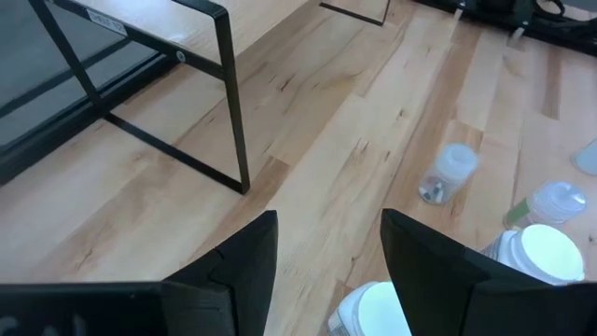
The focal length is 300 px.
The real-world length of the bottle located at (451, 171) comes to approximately 6.9 centimetres.
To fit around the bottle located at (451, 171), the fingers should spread 3.2 centimetres.
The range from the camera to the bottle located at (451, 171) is 27.5 centimetres.
